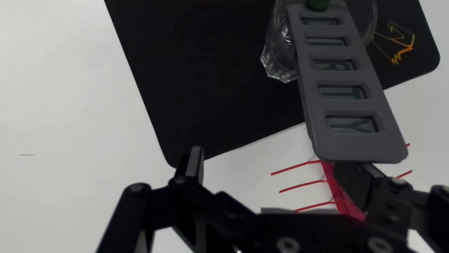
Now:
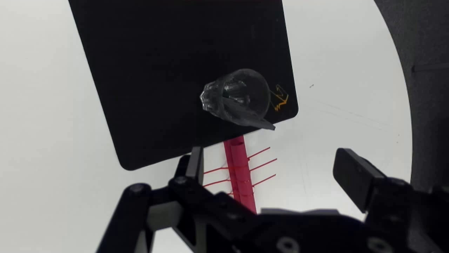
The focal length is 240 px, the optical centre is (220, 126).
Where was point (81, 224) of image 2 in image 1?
hidden
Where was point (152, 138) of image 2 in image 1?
[201, 124]
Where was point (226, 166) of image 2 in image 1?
[316, 160]
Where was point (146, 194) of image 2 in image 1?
on the gripper
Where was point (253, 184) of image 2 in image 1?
hidden
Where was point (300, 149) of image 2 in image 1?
out of view
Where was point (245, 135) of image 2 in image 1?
hidden
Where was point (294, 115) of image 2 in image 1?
[434, 67]
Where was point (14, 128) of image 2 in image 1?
[55, 124]
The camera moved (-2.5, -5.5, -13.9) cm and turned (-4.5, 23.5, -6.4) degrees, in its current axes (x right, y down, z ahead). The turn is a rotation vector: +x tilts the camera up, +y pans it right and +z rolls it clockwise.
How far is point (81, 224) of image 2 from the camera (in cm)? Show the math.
Match in image 1: hidden, so can't triangulate
Depth ≈ 37.9 cm
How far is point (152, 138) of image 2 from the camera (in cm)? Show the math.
Match in image 1: (201, 124)
Lens distortion: small
With the camera's turn undone = (201, 124) rotated by (4.5, -23.5, 6.4) degrees = (94, 95)
Shift in x = 94 - 152 = -58 px
Pixels from centre = 94 - 220 = -126 px
Depth = (focal length * move right - pixels from centre * move ahead) / shift = (240 * (-2.5) - (-126) * (-13.9)) / (-58) = (-600 - 1751.4) / (-58) = -2351.4 / (-58) = 40.5 cm
